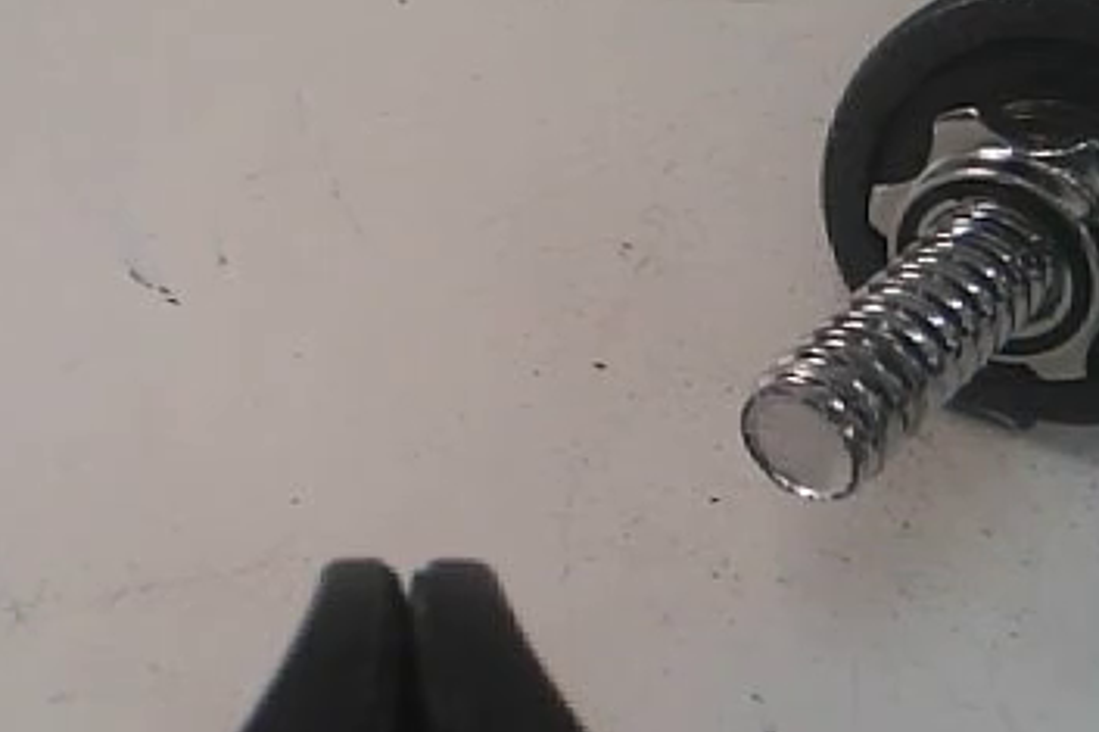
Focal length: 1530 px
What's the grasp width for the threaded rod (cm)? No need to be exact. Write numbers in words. two centimetres
